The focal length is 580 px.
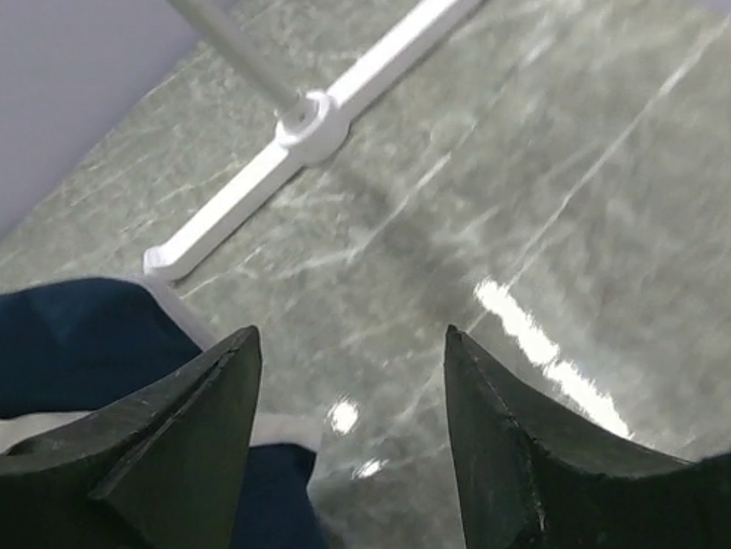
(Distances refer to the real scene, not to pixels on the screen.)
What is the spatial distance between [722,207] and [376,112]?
0.267 m

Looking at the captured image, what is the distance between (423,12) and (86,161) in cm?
50.4

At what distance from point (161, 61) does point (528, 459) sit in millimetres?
783

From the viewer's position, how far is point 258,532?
234 millimetres

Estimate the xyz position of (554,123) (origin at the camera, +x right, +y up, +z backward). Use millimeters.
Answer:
(120, 96, -364)

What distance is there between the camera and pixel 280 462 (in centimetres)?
24.8

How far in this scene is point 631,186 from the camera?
31.5 centimetres

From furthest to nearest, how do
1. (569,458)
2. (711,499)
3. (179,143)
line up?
1. (179,143)
2. (569,458)
3. (711,499)

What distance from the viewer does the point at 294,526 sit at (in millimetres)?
244

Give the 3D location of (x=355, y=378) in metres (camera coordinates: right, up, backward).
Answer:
(-0.006, -0.064, -0.357)

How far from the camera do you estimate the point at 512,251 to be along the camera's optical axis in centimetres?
33.8

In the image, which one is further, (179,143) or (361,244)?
(179,143)

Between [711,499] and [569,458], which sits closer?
[711,499]

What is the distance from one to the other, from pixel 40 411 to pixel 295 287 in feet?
0.844

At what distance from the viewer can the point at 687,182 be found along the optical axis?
0.299 m

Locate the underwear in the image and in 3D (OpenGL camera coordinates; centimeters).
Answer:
(21, 354), at (-10.3, -2.4, -17.3)

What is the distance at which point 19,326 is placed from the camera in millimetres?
174

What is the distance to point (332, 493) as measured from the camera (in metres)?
0.329
